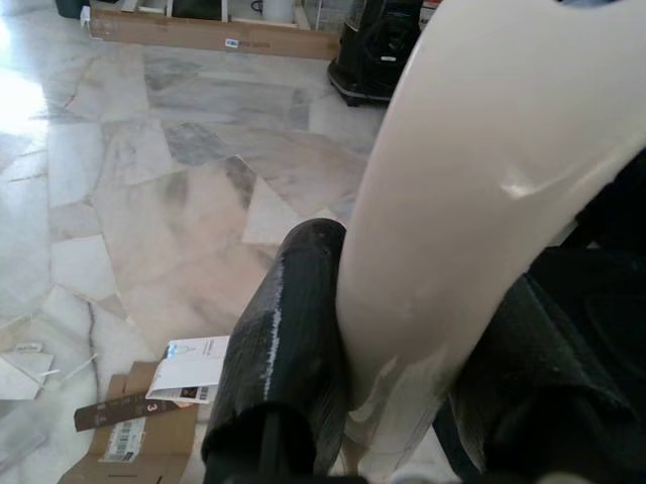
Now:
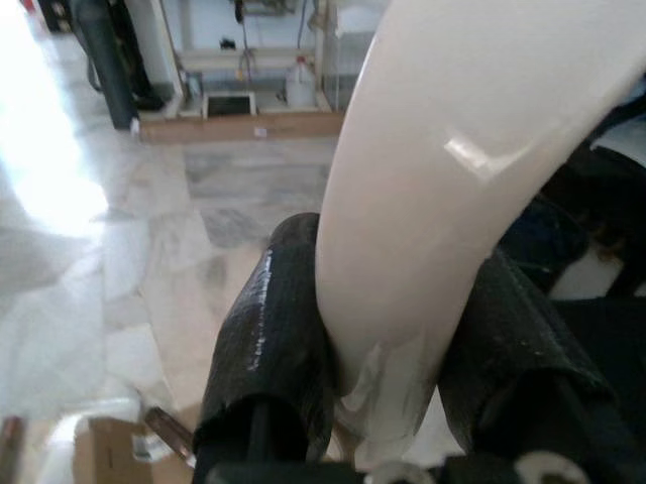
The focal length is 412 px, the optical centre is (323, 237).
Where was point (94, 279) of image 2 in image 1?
[37, 183]
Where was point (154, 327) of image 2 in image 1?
[107, 239]
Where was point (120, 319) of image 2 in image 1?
[68, 228]
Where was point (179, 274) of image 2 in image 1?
[135, 187]
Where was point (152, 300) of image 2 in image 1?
[105, 212]
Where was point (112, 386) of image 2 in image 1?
[59, 296]
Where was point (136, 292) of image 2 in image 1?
[86, 202]
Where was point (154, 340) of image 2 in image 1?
[107, 253]
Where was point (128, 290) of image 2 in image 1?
[77, 199]
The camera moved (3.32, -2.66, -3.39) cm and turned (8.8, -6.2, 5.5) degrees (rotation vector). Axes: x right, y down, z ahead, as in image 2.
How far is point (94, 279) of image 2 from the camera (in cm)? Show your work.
Match in image 1: (37, 183)
Lens distortion: small
With the camera's turn undone = (37, 183) rotated by (-8.8, 6.2, -5.5) degrees = (99, 272)
Shift in y = 272 − 279 = -7 px, too small to triangulate
Estimated depth ≈ 117.6 cm
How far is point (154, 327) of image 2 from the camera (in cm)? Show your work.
Match in image 1: (107, 239)
Lens distortion: small
With the camera's turn undone = (107, 239) rotated by (-8.8, 6.2, -5.5) degrees = (162, 319)
Shift in x = 162 − 154 = 8 px, too small to triangulate
Estimated depth ≈ 104.4 cm
